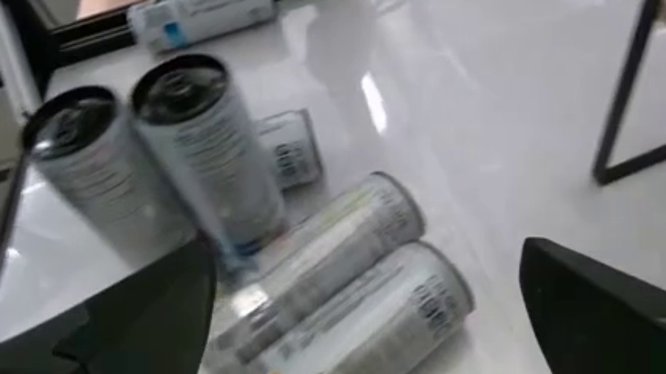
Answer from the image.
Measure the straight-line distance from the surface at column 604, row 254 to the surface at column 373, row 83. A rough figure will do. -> around 25 centimeters
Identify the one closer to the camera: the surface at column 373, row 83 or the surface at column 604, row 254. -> the surface at column 604, row 254
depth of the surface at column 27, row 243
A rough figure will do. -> around 42 centimeters
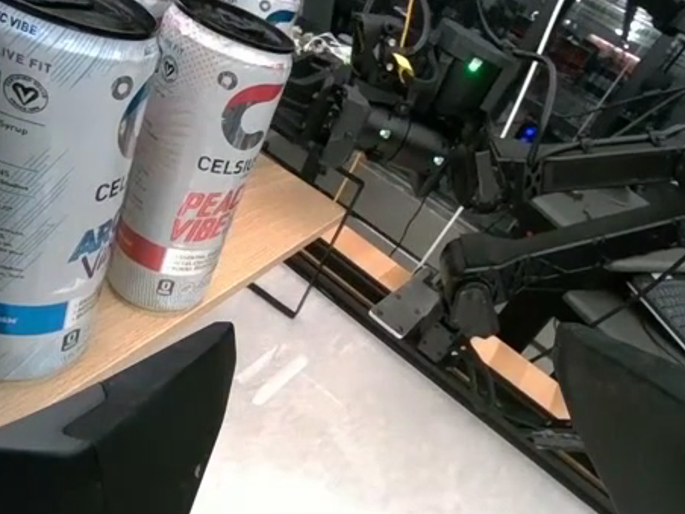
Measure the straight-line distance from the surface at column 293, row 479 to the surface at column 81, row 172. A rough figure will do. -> around 32 centimeters
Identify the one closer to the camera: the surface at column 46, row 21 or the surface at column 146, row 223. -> the surface at column 46, row 21
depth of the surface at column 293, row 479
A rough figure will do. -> around 40 centimeters
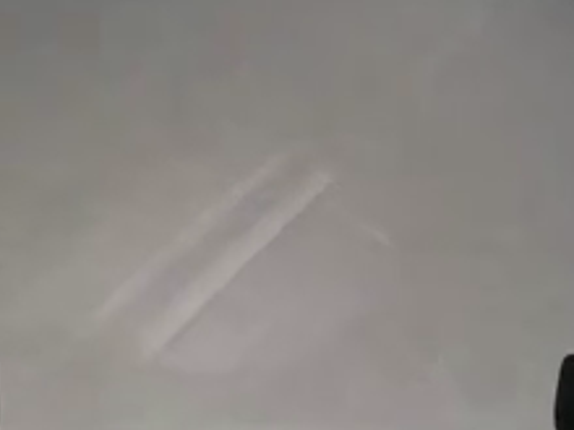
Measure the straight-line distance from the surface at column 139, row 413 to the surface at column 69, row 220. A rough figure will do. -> around 7 centimeters
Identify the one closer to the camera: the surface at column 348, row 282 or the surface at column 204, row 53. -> the surface at column 348, row 282
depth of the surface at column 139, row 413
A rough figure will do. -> around 21 centimeters
